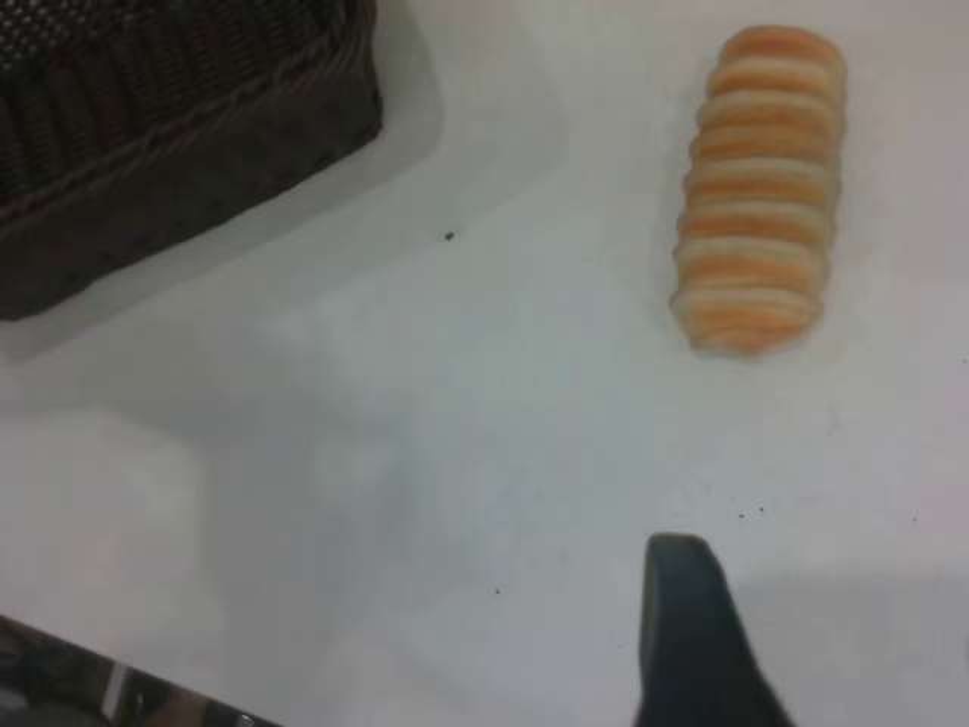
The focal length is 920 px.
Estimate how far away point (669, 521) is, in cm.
40.3
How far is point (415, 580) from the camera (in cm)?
42.5
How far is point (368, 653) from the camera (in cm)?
42.2
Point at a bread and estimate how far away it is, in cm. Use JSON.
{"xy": [762, 190], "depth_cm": 38.6}
